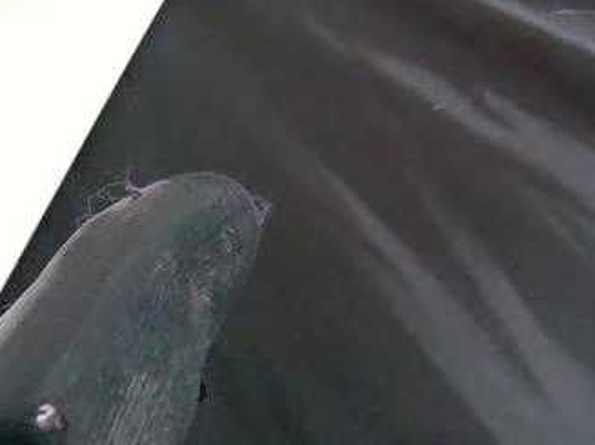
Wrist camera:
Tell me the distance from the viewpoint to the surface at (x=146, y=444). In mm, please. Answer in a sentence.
The surface at (x=146, y=444) sits about 73 mm away.

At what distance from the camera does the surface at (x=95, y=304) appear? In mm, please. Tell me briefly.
Maybe 68 mm.

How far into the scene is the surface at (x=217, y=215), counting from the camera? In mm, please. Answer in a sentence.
I'd say 89 mm.

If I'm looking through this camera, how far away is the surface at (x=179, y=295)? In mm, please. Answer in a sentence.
Its depth is about 79 mm.

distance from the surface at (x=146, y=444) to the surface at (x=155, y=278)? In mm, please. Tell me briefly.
Roughly 15 mm in a straight line.

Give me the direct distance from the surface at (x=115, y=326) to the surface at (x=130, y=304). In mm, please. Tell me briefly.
approx 3 mm

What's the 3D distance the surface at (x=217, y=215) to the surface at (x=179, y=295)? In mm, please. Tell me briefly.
Around 14 mm, point to point.

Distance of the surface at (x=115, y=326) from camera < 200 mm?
Yes.

